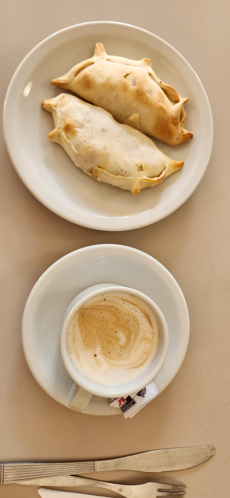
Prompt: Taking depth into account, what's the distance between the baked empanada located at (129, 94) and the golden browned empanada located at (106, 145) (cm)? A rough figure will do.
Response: Approx. 5 centimetres.

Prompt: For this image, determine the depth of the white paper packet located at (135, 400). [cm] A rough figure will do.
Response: Approx. 36 centimetres.

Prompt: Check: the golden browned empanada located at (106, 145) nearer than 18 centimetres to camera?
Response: No.

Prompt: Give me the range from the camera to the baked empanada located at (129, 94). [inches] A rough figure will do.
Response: Approx. 15 inches.

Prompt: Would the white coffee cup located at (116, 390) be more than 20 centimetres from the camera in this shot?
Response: Yes.

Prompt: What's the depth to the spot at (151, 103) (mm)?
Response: Approx. 375 millimetres.

